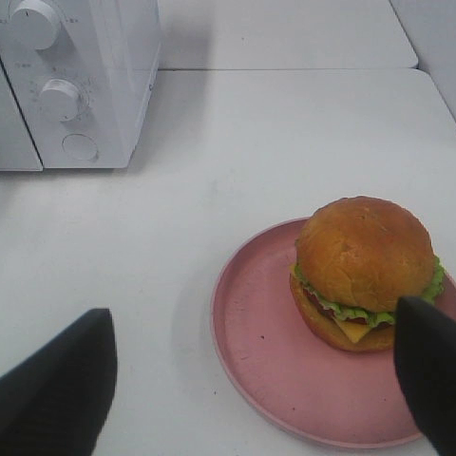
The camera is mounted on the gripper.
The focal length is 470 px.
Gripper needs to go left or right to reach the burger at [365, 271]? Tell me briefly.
Right for the burger at [365, 271].

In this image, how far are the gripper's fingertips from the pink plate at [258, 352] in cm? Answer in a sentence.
It measures 28 cm.

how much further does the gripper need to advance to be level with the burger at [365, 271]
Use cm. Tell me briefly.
Still 20 cm.

